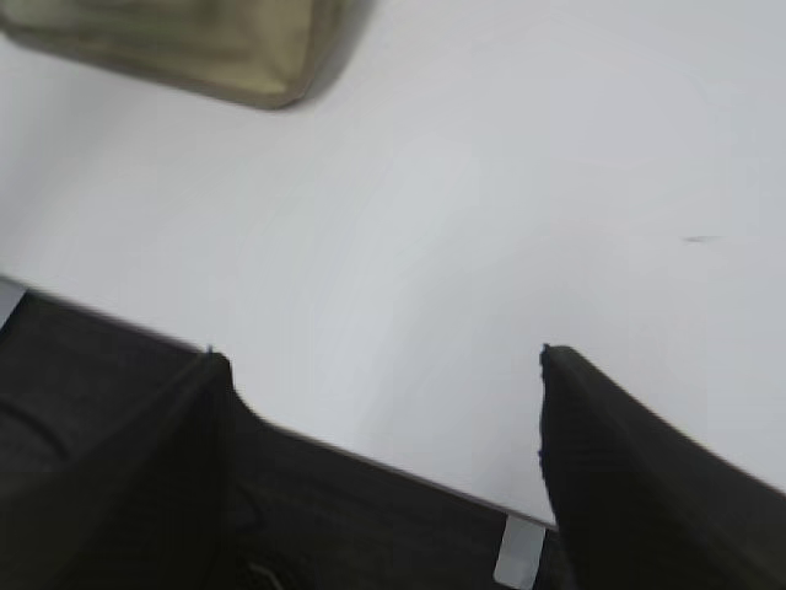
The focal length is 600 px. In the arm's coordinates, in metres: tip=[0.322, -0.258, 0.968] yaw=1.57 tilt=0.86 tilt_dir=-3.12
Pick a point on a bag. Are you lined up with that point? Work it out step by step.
Bag: at (222, 51)
Where the gripper would land if it went straight down: (393, 530)
Gap right in the picture ≈ -0.101 m
Gap up in the picture ≈ 0.251 m
Picture right, in the arm's axes = (cos(yaw), sin(yaw)) = (cos(1.57), sin(1.57)) = (0.001, 1.000)
Picture up, in the arm's axes = (-sin(yaw), cos(yaw)) = (-1.000, 0.001)
Move = gap right * picture right + gap up * picture up = -0.101 * (0.001, 1.000) + 0.251 * (-1.000, 0.001) = (-0.251, -0.101) m
Target = tip + move = (0.322, -0.258) + (-0.251, -0.101) = (0.071, -0.359) m
Distance to move = sqrt((-0.251)^2 + (-0.101)^2) = 0.271 m
Lined up (within 0.02 m)? 0.271 >= 0.02, so no
